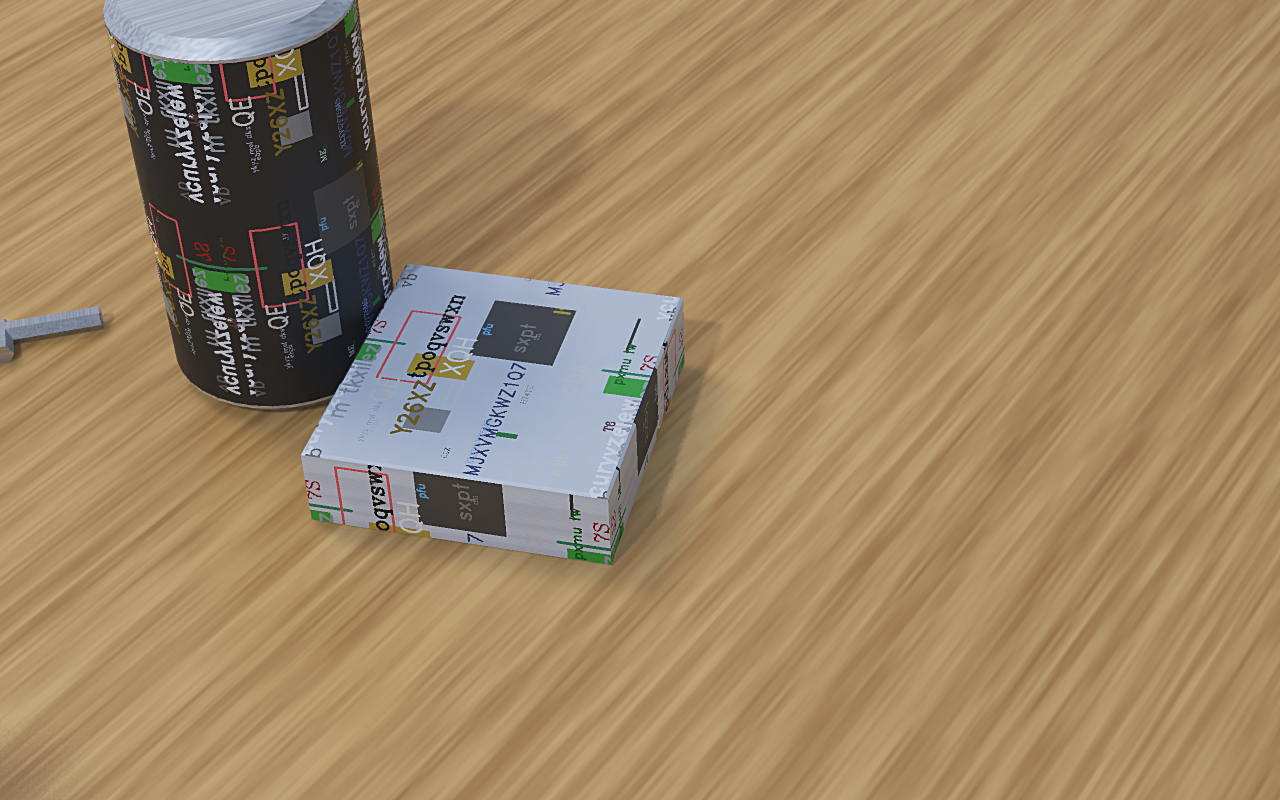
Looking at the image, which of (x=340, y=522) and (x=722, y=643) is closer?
(x=722, y=643)

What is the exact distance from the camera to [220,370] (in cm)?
59.1

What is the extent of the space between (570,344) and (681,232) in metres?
0.098

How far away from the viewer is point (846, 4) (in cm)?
77.7

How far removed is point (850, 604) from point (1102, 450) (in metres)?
0.095

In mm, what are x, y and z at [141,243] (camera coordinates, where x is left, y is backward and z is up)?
(160, -668, 50)

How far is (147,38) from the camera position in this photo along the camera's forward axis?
0.528 m

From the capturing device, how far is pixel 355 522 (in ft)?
1.840

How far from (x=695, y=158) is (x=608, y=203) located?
3.9 cm

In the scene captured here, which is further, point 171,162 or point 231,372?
point 231,372

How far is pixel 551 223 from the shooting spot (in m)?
0.671

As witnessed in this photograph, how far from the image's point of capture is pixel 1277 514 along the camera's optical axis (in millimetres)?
557

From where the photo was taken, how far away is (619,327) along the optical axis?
23.12 inches

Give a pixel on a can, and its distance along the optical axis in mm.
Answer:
[256, 188], 548 mm

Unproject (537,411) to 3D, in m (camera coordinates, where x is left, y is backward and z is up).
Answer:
(0.028, -0.560, -0.003)

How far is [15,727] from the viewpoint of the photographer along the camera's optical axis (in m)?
0.510

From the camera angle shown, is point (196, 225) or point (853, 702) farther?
point (196, 225)

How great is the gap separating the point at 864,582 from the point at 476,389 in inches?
4.63
